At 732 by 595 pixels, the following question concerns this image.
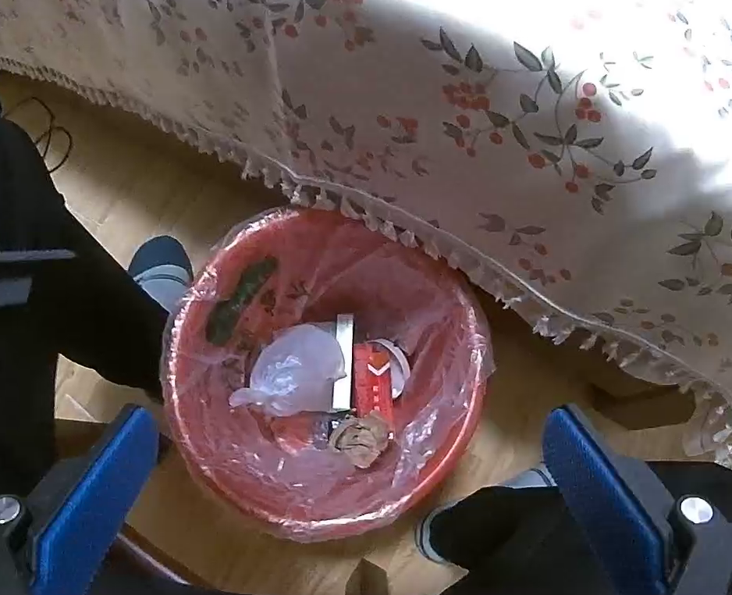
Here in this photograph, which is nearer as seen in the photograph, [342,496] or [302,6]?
[302,6]

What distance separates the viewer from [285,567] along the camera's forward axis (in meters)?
0.625

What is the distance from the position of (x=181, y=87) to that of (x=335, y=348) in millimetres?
385

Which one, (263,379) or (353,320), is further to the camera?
(353,320)

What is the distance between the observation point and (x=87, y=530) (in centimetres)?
7.2

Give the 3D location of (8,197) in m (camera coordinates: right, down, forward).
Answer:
(-0.232, -0.062, 0.244)

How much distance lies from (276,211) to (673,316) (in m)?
0.372

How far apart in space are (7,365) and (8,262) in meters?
0.174

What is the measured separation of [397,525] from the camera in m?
0.653

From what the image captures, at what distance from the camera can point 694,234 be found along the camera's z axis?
9.16 inches

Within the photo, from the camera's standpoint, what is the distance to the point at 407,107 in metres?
0.292

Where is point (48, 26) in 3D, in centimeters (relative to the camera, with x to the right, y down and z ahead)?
(-37.7, -32.1, 41.4)

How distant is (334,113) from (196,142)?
222mm

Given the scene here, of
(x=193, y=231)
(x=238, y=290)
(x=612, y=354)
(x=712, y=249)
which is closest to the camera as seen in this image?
(x=712, y=249)

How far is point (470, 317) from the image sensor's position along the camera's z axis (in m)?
0.444

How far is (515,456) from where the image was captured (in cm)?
68.6

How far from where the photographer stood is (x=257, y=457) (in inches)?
18.26

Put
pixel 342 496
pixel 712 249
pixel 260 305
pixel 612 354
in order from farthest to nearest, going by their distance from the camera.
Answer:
1. pixel 260 305
2. pixel 342 496
3. pixel 612 354
4. pixel 712 249

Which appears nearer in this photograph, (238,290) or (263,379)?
(238,290)

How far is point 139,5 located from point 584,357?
685mm

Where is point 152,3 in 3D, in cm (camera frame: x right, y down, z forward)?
(-17.0, -23.5, 30.6)

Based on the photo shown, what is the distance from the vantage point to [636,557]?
68mm

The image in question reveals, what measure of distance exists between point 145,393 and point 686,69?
2.526ft
